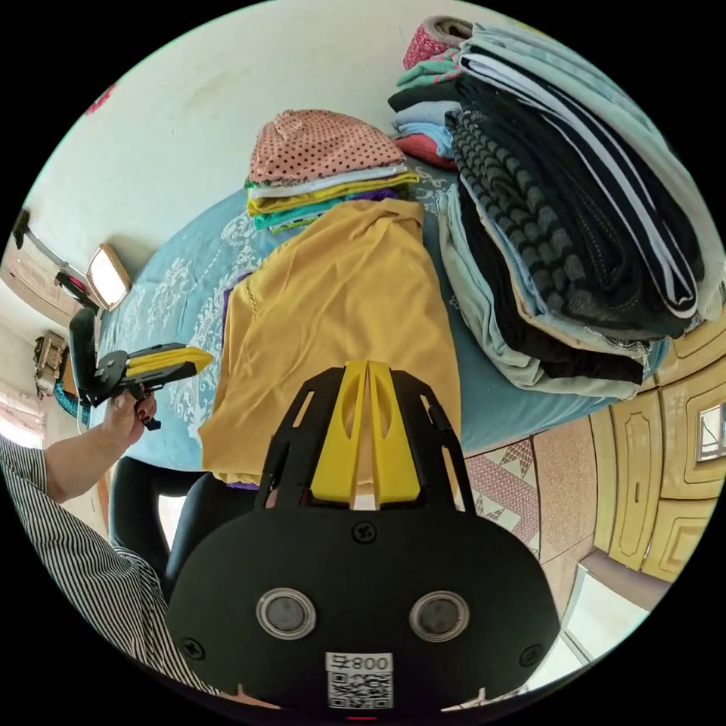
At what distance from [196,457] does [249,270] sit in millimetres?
367

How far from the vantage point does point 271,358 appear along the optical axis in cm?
23.8

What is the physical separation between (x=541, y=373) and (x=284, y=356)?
0.290 m

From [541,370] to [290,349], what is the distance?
28.5 centimetres

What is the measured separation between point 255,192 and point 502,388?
46.2 centimetres

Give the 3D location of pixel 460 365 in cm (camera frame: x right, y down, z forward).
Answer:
(11.4, -0.5, 22.7)

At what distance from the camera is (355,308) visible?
0.230m

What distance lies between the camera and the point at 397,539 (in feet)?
0.140

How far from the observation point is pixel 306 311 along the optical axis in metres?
0.241

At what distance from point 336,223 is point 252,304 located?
160mm

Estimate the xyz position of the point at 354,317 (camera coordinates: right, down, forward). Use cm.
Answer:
(-0.7, -5.8, 22.8)

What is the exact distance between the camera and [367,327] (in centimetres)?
22.0

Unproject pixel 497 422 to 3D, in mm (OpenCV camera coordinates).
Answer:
(161, 61, 215)

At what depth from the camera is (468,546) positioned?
0.039 metres

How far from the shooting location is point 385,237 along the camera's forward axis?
23.2cm

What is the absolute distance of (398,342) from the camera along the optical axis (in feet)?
0.665

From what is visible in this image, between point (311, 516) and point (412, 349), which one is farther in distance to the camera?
point (412, 349)

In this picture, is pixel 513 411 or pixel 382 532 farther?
pixel 513 411

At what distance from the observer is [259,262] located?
0.372m

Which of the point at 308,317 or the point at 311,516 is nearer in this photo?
the point at 311,516

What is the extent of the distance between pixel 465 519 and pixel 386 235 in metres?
0.279
